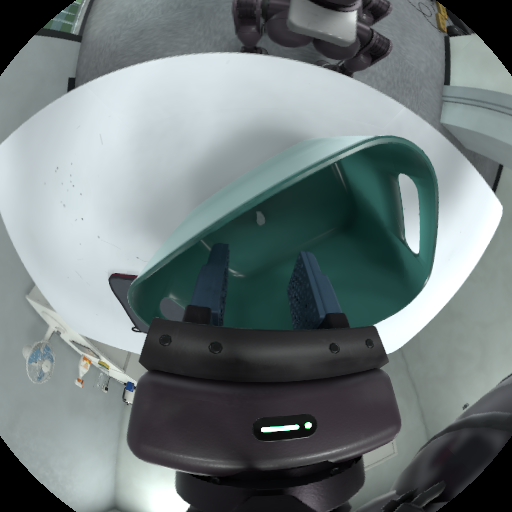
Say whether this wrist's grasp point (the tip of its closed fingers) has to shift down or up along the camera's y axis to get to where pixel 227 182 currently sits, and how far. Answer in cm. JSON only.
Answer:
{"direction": "up", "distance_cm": 8.1}

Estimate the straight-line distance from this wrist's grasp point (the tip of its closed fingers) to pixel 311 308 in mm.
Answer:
50

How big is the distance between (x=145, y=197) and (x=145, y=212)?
0.019m

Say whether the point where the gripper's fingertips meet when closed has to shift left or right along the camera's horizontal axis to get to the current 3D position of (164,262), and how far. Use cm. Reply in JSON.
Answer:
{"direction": "left", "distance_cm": 4.6}

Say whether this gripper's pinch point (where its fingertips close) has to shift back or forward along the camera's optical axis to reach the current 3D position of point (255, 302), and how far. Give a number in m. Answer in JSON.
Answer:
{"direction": "forward", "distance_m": 0.082}

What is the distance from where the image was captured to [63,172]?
0.138 meters

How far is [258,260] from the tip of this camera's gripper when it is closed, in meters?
0.103

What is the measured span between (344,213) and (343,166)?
58mm

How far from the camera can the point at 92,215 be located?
7.20 inches

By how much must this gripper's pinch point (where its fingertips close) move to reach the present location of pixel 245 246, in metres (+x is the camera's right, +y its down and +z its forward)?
(-0.016, -0.020, 0.089)

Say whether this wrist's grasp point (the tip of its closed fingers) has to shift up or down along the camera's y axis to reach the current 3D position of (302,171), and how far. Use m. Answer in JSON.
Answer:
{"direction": "up", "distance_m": 0.037}

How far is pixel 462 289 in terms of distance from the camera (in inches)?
54.57

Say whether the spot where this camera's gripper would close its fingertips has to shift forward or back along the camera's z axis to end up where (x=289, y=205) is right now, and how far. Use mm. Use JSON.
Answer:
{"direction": "forward", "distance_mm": 58}

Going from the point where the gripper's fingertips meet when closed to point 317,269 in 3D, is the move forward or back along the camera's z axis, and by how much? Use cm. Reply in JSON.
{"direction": "back", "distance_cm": 2.4}

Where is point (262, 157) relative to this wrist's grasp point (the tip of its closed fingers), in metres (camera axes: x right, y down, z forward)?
(0.003, -0.101, 0.029)

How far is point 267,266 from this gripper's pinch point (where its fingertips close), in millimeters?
106

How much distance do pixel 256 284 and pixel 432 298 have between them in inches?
18.90

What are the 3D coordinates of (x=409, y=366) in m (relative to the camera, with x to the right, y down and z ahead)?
(2.576, 1.855, 2.025)

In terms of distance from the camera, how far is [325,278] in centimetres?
10.2

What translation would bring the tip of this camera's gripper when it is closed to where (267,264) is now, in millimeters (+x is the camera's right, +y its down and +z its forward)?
(11, 2, 106)
